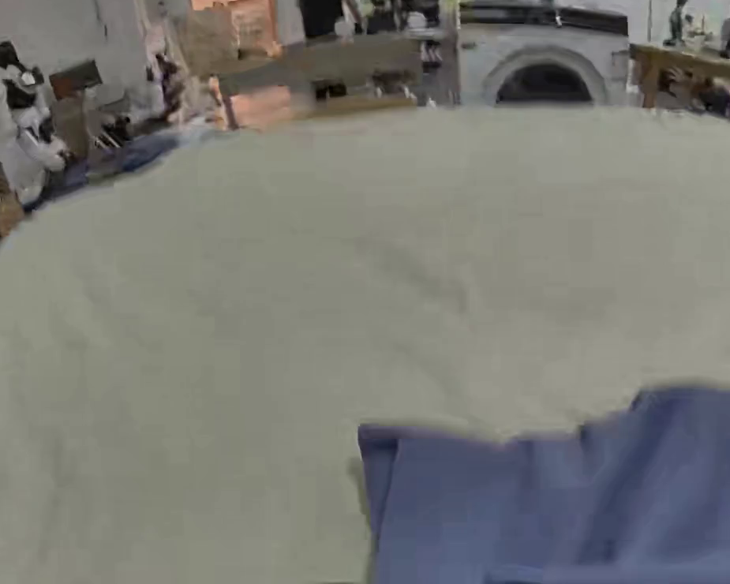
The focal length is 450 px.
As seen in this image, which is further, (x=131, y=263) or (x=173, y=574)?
(x=131, y=263)

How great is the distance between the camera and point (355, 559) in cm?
18.1

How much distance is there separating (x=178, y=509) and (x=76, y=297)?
343mm

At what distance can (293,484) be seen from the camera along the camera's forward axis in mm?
221

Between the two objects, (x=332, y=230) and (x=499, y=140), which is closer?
(x=332, y=230)

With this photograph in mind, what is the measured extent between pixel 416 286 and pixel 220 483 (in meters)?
0.210

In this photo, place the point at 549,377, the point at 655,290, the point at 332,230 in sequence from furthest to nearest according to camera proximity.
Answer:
the point at 332,230 > the point at 655,290 > the point at 549,377

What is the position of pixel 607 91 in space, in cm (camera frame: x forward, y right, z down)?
(134.4, 80.2, -74.2)

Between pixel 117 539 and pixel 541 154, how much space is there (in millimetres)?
700

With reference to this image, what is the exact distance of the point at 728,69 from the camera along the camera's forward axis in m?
1.160

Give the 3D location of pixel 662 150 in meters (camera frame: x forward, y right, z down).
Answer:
(0.676, 0.516, -0.284)

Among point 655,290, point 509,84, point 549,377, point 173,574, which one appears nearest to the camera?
point 173,574

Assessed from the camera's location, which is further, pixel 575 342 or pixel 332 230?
pixel 332 230

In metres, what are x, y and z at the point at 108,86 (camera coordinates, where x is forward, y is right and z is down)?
(4.864, -3.229, -2.731)

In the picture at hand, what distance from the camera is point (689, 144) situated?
726 mm

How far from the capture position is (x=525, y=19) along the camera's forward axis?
1244 millimetres

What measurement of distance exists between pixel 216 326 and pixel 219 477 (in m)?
0.147

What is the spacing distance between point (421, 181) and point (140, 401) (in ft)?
1.376

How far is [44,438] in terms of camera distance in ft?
0.917

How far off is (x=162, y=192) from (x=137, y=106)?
3555mm

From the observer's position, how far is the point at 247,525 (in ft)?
0.666

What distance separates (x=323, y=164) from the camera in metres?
0.695

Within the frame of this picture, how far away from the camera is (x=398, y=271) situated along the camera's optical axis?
0.383 m
